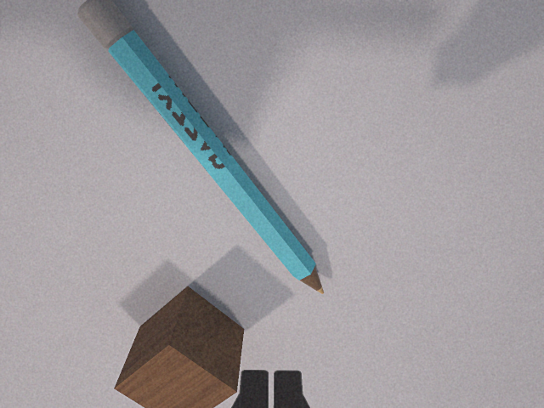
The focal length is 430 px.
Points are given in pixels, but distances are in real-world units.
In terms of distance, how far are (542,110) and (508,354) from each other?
105 mm

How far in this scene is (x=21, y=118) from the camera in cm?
13.8

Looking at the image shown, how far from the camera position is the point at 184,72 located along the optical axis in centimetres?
13.0

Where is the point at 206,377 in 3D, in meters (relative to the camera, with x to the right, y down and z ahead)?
(-0.023, 0.060, 0.147)

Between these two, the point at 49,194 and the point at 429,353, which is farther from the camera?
the point at 429,353

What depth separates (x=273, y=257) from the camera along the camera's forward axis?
0.161 meters

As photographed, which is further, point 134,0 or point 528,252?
point 528,252

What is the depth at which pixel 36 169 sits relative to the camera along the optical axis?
0.480ft

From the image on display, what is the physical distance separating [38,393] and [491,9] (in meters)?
0.235

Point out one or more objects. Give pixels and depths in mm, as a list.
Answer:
- pencil (195, 134): 129 mm
- cube (184, 356): 143 mm

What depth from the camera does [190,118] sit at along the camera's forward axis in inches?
5.04

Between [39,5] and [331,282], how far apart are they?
13.2cm

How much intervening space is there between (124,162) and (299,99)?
62mm

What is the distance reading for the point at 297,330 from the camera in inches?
6.96

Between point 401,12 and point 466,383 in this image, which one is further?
point 466,383

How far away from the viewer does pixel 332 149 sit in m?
0.140

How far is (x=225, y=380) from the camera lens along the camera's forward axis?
0.149 m

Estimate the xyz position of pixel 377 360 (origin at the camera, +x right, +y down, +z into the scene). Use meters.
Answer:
(0.045, 0.067, 0.184)
